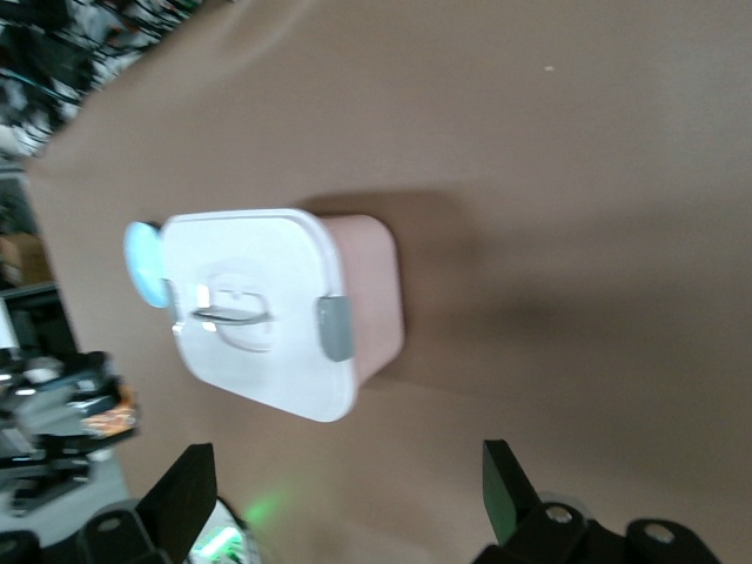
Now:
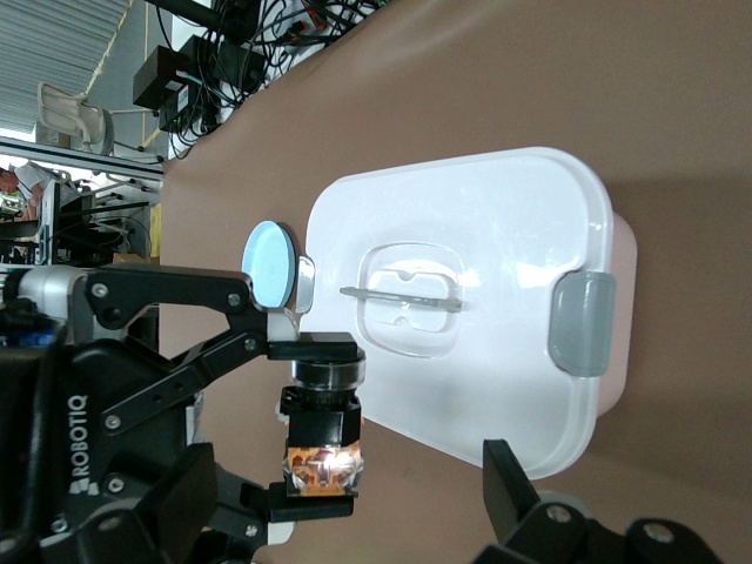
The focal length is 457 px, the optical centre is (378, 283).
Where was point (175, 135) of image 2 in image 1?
[19, 130]
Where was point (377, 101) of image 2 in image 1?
[203, 114]
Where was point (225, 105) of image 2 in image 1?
[62, 103]
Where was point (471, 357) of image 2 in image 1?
[284, 351]
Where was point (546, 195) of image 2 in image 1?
[299, 246]
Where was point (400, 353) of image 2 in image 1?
[245, 349]
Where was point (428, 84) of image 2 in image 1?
[239, 102]
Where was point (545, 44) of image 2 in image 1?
[315, 77]
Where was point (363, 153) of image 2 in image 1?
[204, 161]
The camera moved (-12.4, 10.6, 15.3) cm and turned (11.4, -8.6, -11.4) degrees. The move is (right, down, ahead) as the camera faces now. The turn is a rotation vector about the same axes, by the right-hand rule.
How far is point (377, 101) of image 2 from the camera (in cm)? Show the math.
In image 1: (203, 114)
Lens distortion: small
Corrected for the turn = (203, 114) rotated by (-11.4, 8.6, 11.4) degrees = (309, 194)
Parallax in y = 194 - 101 = 93 px
Pixels from centre = 194 - 283 = -89 px
Depth = (focal length × move down - pixels from centre × move ahead) / parallax = (457 × 10.6 - (-89) × 15.3) / 93 = (4844.2 - (-1361.7)) / 93 = 6205.9 / 93 = 66.7 cm
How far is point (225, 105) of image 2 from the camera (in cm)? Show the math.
In image 1: (62, 103)
Lens distortion: small
Corrected for the turn = (62, 103) rotated by (-11.4, 8.6, 11.4) degrees = (196, 167)
Parallax in y = 167 - 105 = 62 px
Pixels from centre = 167 - 283 = -116 px
Depth = (focal length × move down - pixels from centre × move ahead) / parallax = (457 × 10.6 - (-116) × 15.3) / 62 = (4844.2 - (-1774.8)) / 62 = 6619 / 62 = 106.8 cm
